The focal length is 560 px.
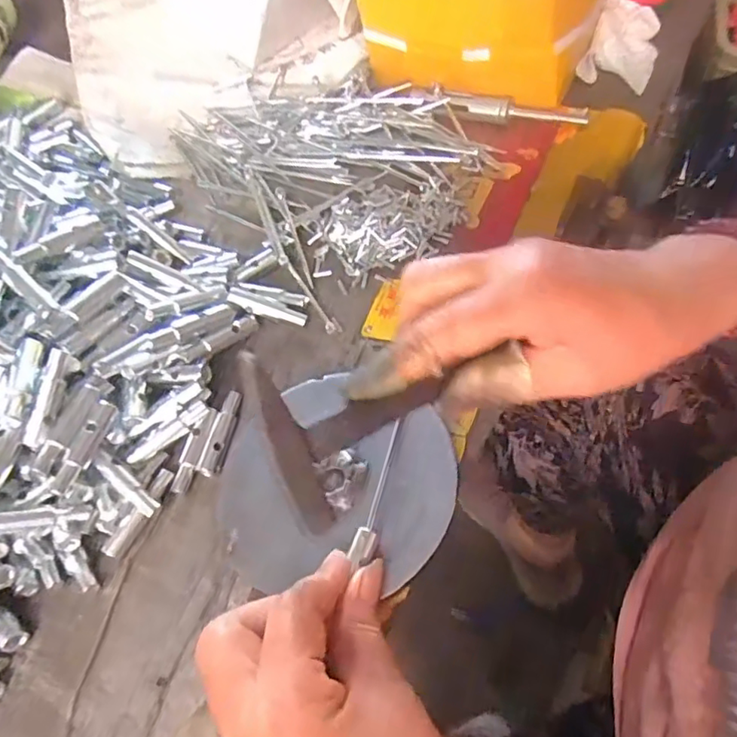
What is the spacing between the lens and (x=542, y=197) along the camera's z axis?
37.9cm

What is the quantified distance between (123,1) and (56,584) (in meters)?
0.56

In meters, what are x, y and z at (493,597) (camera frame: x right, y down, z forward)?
(0.186, 0.336, 0.798)

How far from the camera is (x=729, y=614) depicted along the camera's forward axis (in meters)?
0.26

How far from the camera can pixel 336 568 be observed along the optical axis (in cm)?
26.1

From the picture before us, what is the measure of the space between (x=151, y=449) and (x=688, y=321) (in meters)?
0.29

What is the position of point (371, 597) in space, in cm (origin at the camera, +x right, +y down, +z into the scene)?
(0.3, 10.3, 25.3)

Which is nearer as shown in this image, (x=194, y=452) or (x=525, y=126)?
(x=194, y=452)

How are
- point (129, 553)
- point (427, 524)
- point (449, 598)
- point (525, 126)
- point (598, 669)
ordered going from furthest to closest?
1. point (449, 598)
2. point (598, 669)
3. point (525, 126)
4. point (129, 553)
5. point (427, 524)

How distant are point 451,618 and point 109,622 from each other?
0.60 m

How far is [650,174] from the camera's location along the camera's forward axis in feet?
2.78

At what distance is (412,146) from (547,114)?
100 mm

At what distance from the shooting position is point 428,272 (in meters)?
0.25

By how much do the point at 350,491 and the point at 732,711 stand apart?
0.682ft

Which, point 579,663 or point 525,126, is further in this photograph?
point 579,663

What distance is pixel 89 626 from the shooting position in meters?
0.31

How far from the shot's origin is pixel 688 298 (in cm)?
22.6

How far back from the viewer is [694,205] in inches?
33.04

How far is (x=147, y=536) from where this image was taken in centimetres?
32.4

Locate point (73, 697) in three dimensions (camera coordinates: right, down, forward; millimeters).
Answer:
(-140, 160, 289)

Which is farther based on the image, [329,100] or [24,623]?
[329,100]

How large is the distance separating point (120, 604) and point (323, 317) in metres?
0.19

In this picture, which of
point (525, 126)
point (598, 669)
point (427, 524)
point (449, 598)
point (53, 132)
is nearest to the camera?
point (427, 524)
